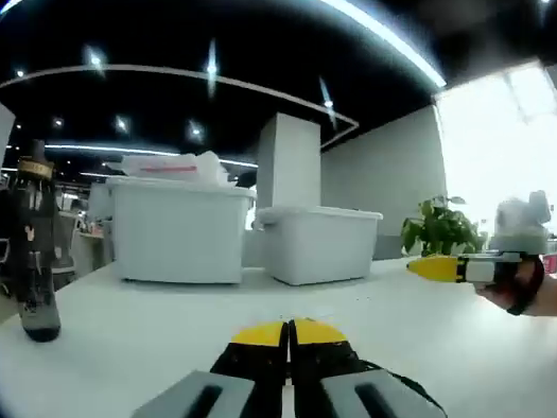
How far from the camera would you say the spot at pixel 405,77 is, in m?
2.2
distance camera the spot at pixel 152,366
Give it in m.
0.2
nearer the camera? the spot at pixel 188,145 or the spot at pixel 446,72
spot at pixel 446,72
Is it the case that the spot at pixel 213,55 lies farther from the camera than the spot at pixel 402,191? Return a boolean.
false
Depth of the spot at pixel 442,344 from the viewer, in m?
0.2
